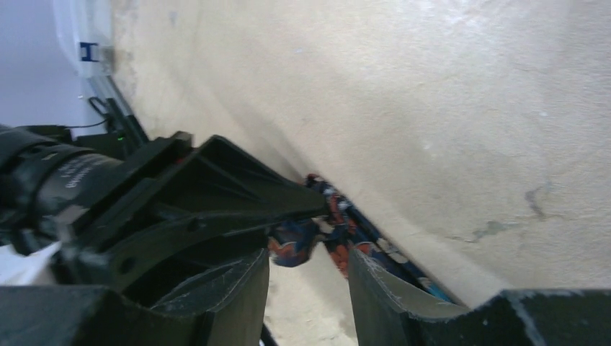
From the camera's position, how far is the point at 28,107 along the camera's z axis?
0.628 m

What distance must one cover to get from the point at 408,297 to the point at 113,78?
1.871 ft

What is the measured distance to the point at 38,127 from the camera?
381mm

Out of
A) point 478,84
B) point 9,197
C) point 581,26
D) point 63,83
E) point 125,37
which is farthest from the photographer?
point 63,83

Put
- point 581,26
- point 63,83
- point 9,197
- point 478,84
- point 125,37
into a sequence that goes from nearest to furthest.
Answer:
point 581,26 → point 478,84 → point 9,197 → point 125,37 → point 63,83

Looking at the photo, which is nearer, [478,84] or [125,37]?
[478,84]

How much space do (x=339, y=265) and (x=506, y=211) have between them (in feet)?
0.337

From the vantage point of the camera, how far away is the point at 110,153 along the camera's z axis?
1.445 feet

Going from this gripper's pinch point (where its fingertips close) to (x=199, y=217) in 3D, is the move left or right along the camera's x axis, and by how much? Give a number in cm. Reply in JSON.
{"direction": "left", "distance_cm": 5.0}

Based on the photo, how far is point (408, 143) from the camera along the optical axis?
160 millimetres

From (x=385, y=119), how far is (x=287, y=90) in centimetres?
7.9

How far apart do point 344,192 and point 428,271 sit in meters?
0.066

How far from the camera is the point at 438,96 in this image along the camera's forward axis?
0.145m

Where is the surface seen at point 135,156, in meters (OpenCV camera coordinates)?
(-0.091, -0.011, 0.162)

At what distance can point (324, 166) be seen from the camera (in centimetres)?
20.6

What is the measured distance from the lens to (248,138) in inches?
10.28

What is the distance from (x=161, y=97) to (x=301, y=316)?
297mm

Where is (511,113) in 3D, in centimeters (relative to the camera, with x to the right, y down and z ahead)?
(8.1, -2.6, 12.5)

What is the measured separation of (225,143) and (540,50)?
15.6 cm

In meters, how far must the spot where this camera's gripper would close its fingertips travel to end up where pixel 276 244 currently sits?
0.047

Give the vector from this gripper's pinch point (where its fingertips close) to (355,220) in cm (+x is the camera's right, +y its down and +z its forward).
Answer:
(2.9, -1.0, 4.4)

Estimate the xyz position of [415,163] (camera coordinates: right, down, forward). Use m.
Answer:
(0.053, -0.007, 0.160)

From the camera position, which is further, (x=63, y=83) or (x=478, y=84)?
(x=63, y=83)

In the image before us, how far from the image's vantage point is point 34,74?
59.6 centimetres

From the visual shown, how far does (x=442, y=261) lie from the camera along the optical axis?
16.0cm

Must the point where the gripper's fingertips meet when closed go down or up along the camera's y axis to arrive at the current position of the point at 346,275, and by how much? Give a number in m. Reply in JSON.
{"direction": "down", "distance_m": 0.027}

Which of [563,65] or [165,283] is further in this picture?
[165,283]
